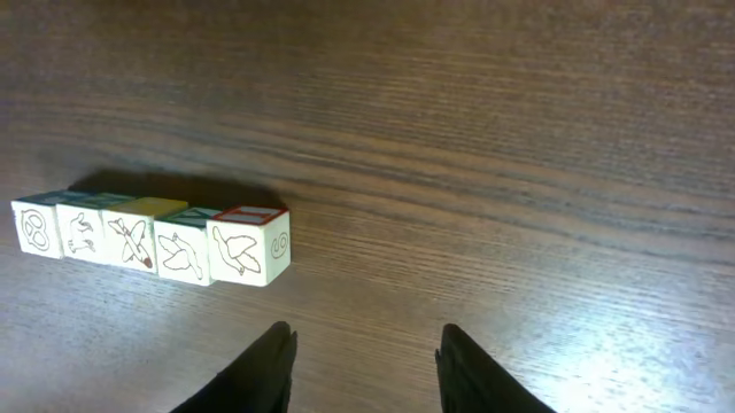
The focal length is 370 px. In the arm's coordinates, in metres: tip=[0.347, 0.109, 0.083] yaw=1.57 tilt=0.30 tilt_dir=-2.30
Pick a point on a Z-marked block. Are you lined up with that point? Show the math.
Z-marked block: at (248, 231)
Going straight down, the gripper lands at: (408, 235)
Offset right in the image ≈ -0.068 m
Offset up in the image ≈ 0.006 m
Image right, in the arm's axes = (cos(yaw), sin(yaw)) = (cos(1.57), sin(1.57)) = (0.001, 1.000)
Image up, in the arm's axes = (-sin(yaw), cos(yaw)) = (-1.000, 0.001)
Move = offset right × image right + offset up × image up = -0.068 × (0.001, 1.000) + 0.006 × (-1.000, 0.001) = (-0.006, -0.068) m
New position = tip + move = (0.347, 0.109) + (-0.006, -0.068) = (0.341, 0.041) m
Length of the move = √((-0.006)² + (-0.068)²) = 0.068 m
Lined up (within 0.02 m)? 0.068 ≥ 0.02, so no
